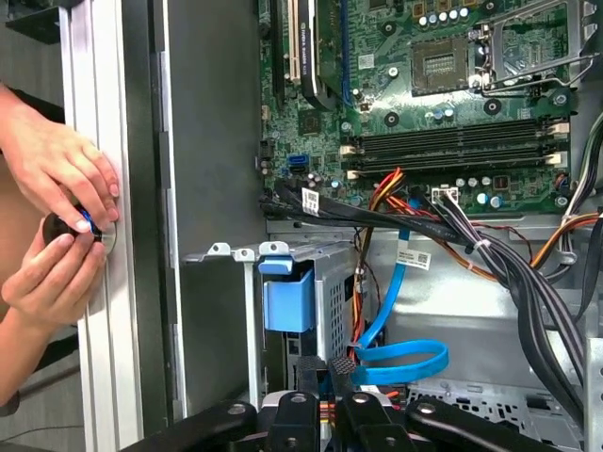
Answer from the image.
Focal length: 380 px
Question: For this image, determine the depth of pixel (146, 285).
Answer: Somewhere near 8.2 inches.

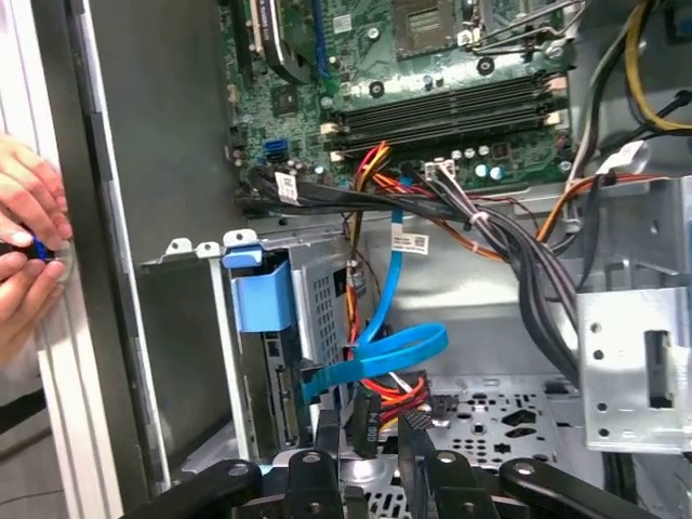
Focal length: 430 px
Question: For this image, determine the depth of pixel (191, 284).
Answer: Somewhere near 10.5 inches.

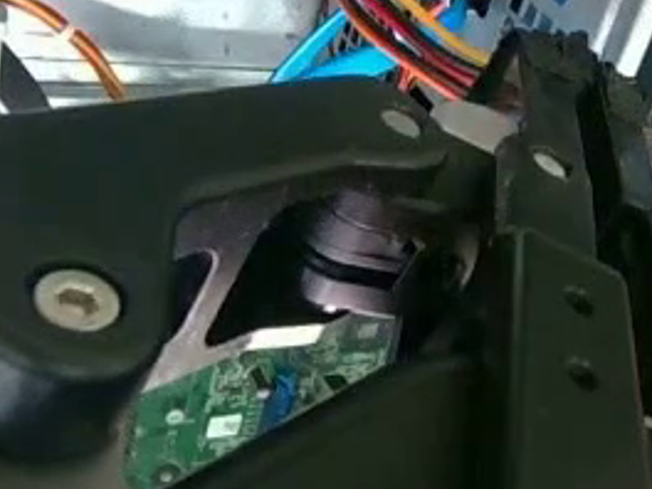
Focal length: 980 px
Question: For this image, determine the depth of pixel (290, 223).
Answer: Somewhere near 4.5 inches.

